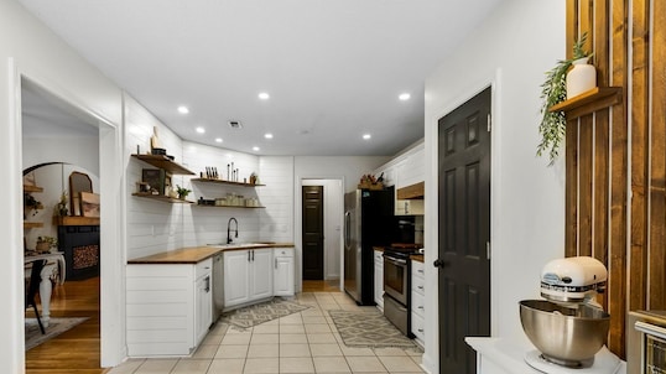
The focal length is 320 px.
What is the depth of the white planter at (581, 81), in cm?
127.4
